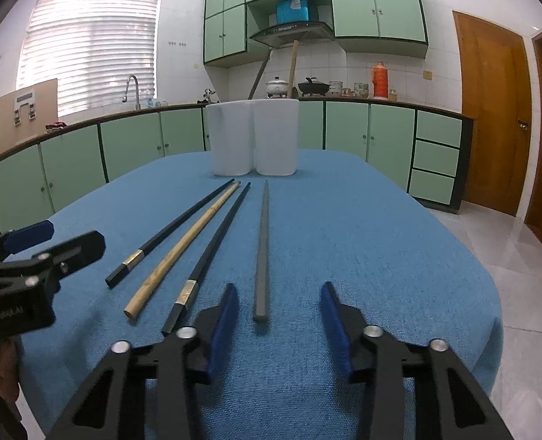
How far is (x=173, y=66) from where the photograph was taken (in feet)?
6.26

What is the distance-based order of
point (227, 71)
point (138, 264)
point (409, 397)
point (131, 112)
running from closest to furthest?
point (409, 397) → point (138, 264) → point (131, 112) → point (227, 71)

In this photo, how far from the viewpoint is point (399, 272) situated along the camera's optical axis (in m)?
0.14

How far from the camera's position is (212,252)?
0.549 feet

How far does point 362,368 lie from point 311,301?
0.07 m

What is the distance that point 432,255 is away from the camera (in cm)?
15.2

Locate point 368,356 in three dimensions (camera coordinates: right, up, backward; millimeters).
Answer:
(33, -46, -63)

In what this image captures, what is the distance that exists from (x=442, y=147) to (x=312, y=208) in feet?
5.62

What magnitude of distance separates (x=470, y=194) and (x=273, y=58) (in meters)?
2.66

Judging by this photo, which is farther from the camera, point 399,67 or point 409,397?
point 399,67

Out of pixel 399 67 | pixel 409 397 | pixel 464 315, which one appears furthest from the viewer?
pixel 399 67

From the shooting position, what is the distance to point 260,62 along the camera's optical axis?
2340 mm

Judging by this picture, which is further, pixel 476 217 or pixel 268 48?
pixel 268 48

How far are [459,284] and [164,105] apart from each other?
249.9 centimetres

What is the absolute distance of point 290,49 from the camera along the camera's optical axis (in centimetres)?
209.2

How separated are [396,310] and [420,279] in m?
0.04

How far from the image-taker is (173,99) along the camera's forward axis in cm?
205.9

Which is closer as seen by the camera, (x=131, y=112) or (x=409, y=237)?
(x=409, y=237)

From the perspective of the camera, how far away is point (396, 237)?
18.1cm

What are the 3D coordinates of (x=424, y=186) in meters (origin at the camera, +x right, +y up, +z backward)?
(1.193, 0.275, -1.496)

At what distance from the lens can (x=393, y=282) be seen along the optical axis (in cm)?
13.1

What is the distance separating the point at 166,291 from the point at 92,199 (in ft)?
1.14

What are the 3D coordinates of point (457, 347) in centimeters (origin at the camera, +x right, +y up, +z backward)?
(9.8, -6.6, -7.6)
